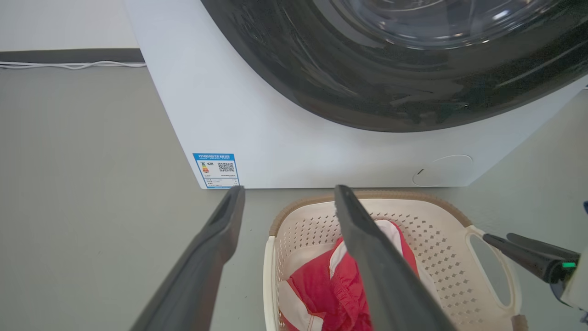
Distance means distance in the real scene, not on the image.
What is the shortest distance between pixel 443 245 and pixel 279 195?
30.2cm

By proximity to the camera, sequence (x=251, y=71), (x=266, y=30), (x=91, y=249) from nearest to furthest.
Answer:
(x=266, y=30), (x=251, y=71), (x=91, y=249)

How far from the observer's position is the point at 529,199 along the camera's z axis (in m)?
0.528

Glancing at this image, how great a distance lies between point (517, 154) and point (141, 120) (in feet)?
3.521

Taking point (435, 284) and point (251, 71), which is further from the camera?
point (435, 284)

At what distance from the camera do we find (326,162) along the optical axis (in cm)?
40.8

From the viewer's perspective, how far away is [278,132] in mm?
340

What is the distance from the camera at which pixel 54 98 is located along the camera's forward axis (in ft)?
2.199

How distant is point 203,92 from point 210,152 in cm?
12.0

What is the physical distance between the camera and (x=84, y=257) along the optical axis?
0.391 m

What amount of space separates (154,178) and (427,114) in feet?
1.770

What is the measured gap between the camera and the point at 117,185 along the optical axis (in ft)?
1.597

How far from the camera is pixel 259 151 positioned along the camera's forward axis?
37.5cm

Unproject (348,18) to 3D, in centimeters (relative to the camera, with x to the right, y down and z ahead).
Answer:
(5.6, -13.9, 21.8)

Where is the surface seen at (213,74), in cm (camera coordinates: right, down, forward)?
(-9.0, -9.8, 25.8)

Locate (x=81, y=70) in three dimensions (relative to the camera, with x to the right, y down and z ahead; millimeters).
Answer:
(-754, -317, 772)

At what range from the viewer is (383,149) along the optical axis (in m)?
0.385

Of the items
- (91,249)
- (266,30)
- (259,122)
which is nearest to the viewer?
(266,30)

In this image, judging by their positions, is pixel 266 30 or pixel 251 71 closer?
pixel 266 30

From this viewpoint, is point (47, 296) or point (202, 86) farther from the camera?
point (47, 296)

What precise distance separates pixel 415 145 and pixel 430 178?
139 mm

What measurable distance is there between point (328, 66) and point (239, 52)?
9.0 centimetres

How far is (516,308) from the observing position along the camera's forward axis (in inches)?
9.57
